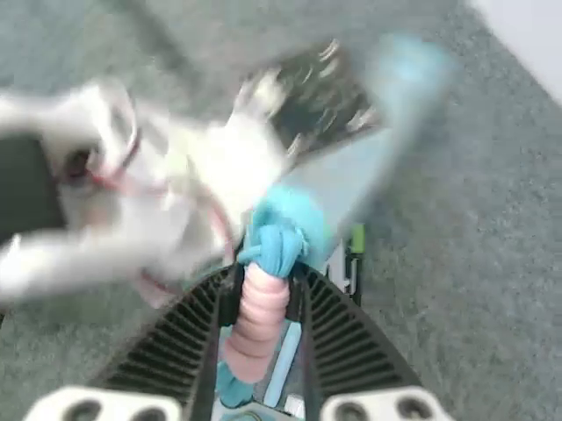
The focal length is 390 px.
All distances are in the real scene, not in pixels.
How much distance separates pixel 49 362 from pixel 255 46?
311mm

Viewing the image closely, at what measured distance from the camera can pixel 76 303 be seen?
292 mm

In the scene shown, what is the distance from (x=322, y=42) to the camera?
15.52 inches

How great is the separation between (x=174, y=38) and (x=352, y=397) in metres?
0.36

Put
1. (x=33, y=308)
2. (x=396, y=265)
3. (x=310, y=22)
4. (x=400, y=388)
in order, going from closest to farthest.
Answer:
1. (x=400, y=388)
2. (x=33, y=308)
3. (x=396, y=265)
4. (x=310, y=22)

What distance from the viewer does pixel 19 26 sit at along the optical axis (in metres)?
0.33

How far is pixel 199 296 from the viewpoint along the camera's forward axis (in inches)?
4.44

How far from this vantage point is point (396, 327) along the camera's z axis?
1.087 feet

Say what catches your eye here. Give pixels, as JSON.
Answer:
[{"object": "pouch", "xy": [334, 114]}, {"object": "blue knot", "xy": [279, 232]}]

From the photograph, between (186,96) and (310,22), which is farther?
(310,22)

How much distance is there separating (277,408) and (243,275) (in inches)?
8.42

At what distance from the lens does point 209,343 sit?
0.10 meters

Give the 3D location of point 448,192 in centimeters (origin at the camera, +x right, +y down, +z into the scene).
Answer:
(15.1, -1.7, 37.8)

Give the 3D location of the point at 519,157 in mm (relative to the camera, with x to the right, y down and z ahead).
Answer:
(239, -56, 414)

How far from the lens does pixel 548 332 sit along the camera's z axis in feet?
1.17

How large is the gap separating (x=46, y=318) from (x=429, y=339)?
299 millimetres

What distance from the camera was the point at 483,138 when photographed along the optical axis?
41.0 cm

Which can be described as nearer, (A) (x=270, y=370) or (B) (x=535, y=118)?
(A) (x=270, y=370)
